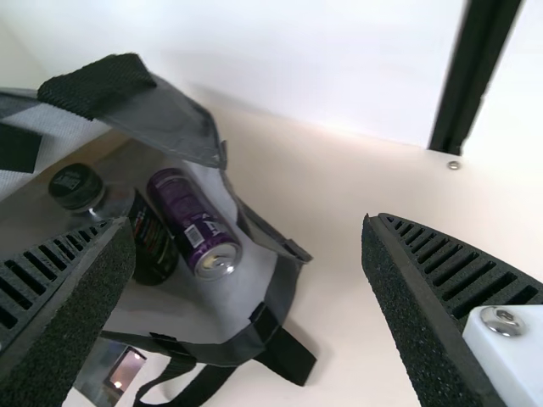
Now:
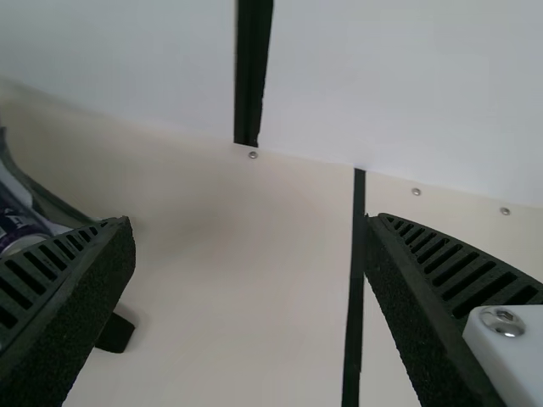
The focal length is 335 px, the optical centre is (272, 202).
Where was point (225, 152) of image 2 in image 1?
[415, 160]
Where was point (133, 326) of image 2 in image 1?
[315, 358]
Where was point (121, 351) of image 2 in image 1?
[302, 384]
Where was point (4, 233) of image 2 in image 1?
[202, 240]
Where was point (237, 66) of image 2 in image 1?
[456, 56]
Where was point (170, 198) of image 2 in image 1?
[354, 213]
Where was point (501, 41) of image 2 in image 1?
out of view
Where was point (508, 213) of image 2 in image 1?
out of view
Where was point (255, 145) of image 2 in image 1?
[458, 153]
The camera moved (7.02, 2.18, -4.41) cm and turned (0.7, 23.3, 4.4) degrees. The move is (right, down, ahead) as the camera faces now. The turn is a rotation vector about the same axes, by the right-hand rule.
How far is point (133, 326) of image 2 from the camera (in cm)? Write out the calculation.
Match in image 1: (315, 358)
Lens distortion: small
Corrected for the turn = (315, 358) rotated by (-0.7, -23.3, -4.4) degrees = (189, 368)
Parallax in x = 189 - 133 = 56 px
Pixels from centre = 189 - 272 = -83 px
Depth = (focal length * move right - pixels from centre * move ahead) / parallax = (335 * 7.02 - (-83) * (-4.41)) / 56 = (2351.7 - 366.03) / 56 = 1985.67 / 56 = 35.5 cm
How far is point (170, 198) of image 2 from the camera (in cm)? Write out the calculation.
Match in image 1: (354, 213)
Lens distortion: small
Corrected for the turn = (354, 213) rotated by (-0.7, -23.3, -4.4) degrees = (217, 216)
Parallax in x = 217 - 170 = 47 px
Pixels from centre = 217 - 272 = -55 px
Depth = (focal length * move right - pixels from centre * move ahead) / parallax = (335 * 7.02 - (-55) * (-4.41)) / 47 = (2351.7 - 242.55) / 47 = 2109.15 / 47 = 44.9 cm
